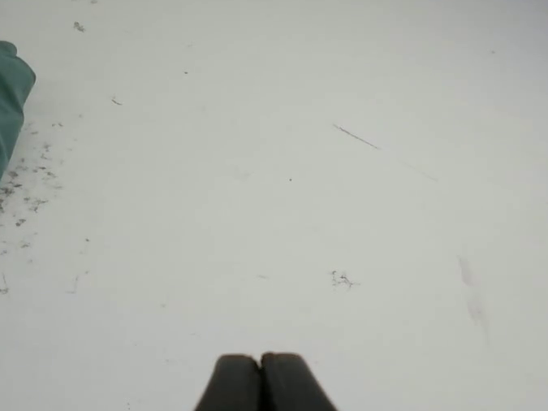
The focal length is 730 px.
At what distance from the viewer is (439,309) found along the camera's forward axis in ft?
1.175

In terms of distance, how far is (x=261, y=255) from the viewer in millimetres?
369

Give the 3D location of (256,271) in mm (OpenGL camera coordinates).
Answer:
(-8, -32, -358)

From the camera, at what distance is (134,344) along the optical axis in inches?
12.16

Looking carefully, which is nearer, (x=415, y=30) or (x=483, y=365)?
(x=483, y=365)

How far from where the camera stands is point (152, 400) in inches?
11.25

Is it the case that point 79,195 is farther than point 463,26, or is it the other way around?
point 463,26

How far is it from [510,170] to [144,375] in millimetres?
289

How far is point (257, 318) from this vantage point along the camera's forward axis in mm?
333

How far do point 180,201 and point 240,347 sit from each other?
112 millimetres

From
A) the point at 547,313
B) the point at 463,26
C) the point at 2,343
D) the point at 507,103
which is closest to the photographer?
the point at 2,343

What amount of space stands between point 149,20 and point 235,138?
0.659 feet

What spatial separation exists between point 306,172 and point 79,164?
0.134 m

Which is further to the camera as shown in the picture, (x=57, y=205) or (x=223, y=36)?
(x=223, y=36)

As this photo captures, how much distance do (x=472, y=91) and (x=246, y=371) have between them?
0.505 meters

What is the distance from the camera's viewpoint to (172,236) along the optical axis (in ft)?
1.228

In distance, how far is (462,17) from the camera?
28.09 inches

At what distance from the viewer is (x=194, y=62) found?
1.827ft

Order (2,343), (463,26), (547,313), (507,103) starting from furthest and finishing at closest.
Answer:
(463,26) → (507,103) → (547,313) → (2,343)

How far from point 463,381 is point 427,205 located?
0.137 m

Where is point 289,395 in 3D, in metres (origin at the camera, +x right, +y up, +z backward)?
(0.002, -0.025, -0.099)

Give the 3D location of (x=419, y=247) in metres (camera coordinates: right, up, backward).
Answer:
(0.077, -0.022, -0.397)

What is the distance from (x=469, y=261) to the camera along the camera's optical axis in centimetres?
39.4
